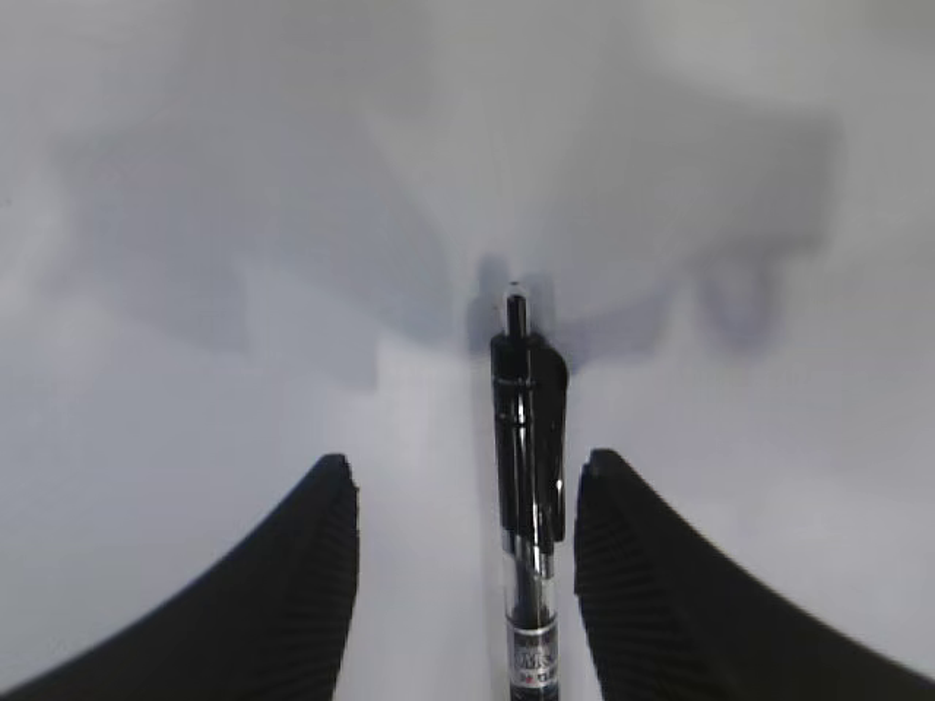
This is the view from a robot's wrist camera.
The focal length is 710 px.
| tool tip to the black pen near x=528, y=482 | 0.04 m |
